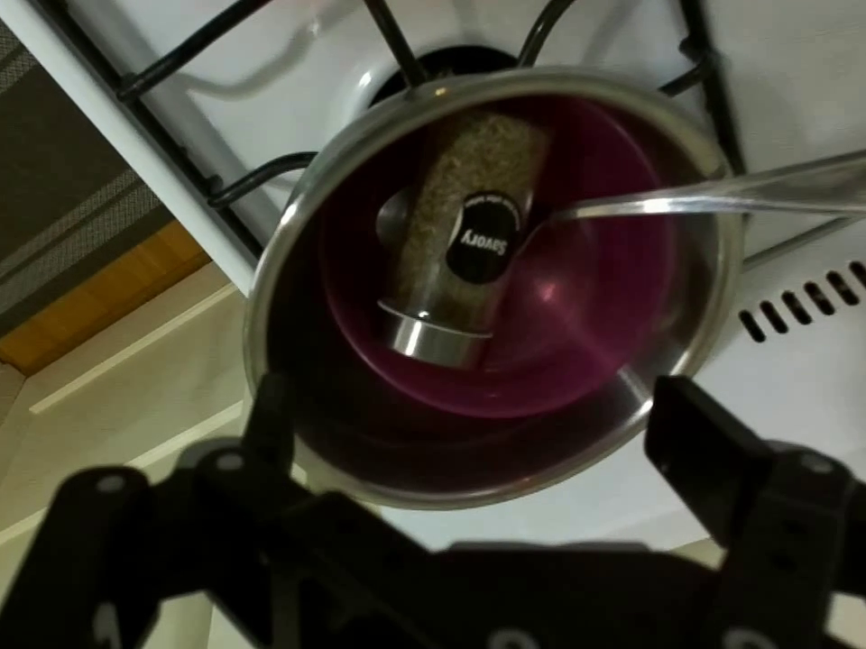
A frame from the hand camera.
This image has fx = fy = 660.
Prompt: How wide does the spice jar labelled Savory at (485,156) measure? Measure in cm. Tell me briefly.
Response: Best guess: 3.9 centimeters.

Prompt: Guess the length of the spice jar labelled Savory at (485,156). Measure in cm. Tell me briefly.
Response: 8.5 centimeters, roughly.

